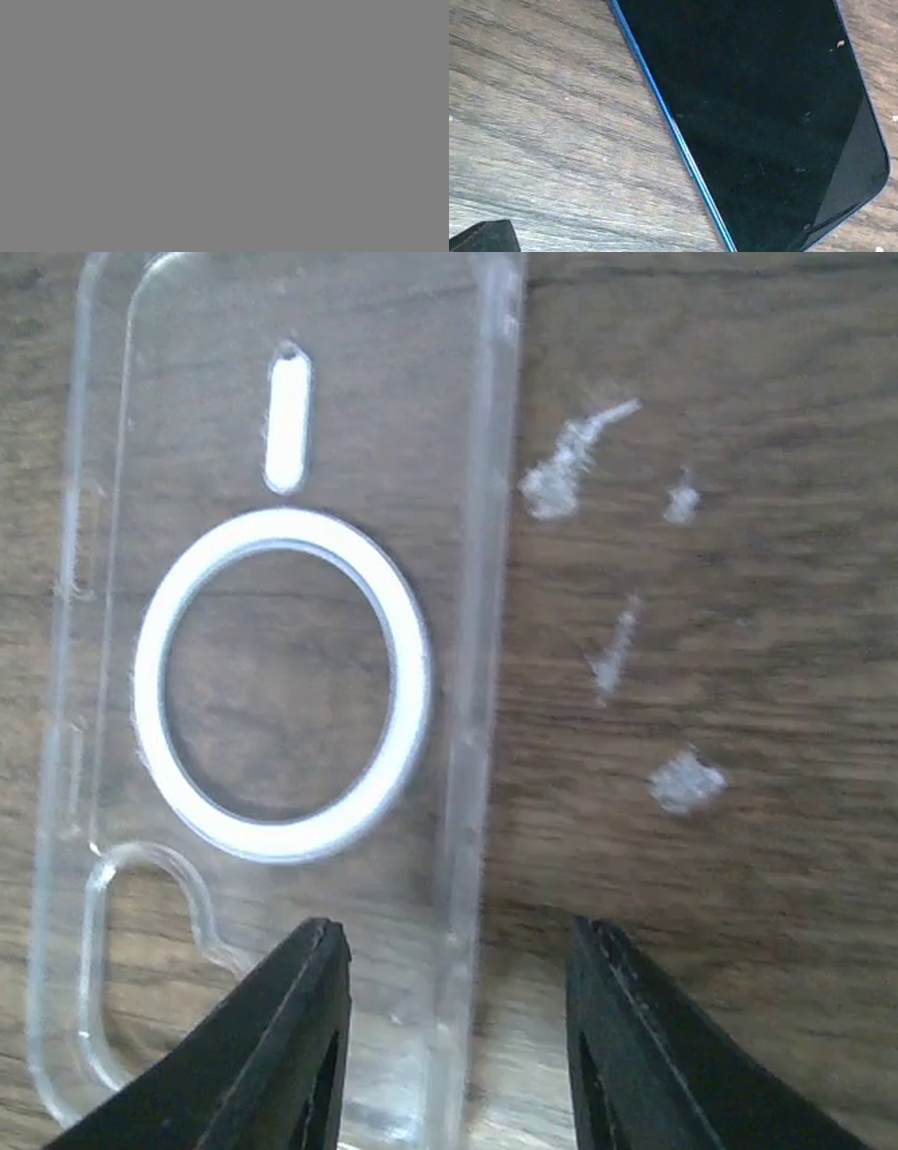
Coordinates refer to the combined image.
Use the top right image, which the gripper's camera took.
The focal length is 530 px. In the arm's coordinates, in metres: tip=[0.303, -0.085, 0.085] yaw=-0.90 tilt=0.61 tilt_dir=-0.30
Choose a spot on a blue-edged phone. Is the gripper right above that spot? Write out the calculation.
Blue-edged phone: pixel (720, 26)
Where the gripper would land: (630, 148)
Offset right in the picture ≈ 0.028 m
Offset up in the picture ≈ 0.037 m
Picture right, in the arm's axes = (cos(yaw), sin(yaw)) = (cos(-0.90), sin(-0.90)) = (0.622, -0.783)
Picture up, in the arm's axes = (-sin(yaw), cos(yaw)) = (0.783, 0.622)
Move = offset right × picture right + offset up × picture up = 0.028 × (0.622, -0.783) + 0.037 × (0.783, 0.622) = (0.046, 0.001) m
Goal = tip + move = (0.303, -0.085) + (0.046, 0.001) = (0.349, -0.084) m
Distance to move = √(0.046² + 0.001²) = 0.046 m
Lined up (within 0.02 m)? 0.046 ≥ 0.02, so no
